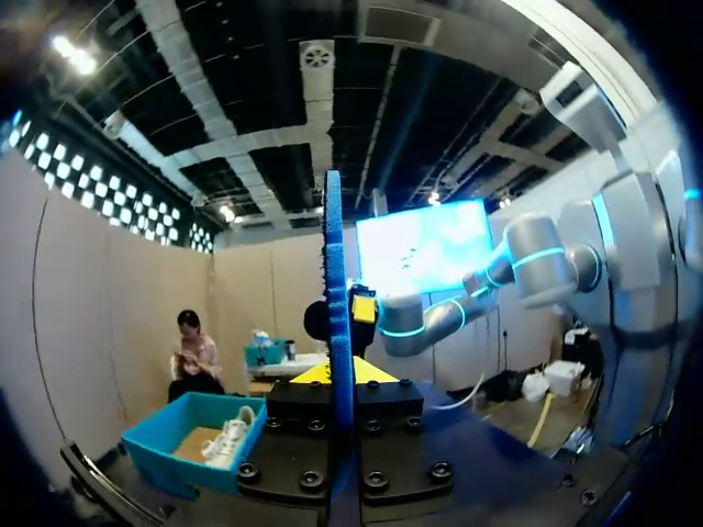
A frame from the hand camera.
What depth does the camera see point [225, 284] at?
8.1 ft.
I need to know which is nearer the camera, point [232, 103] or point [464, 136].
Point [232, 103].
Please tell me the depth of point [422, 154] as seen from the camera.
17.0 ft.
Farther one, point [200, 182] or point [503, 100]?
Point [200, 182].
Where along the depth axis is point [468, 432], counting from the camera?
1.6 ft.
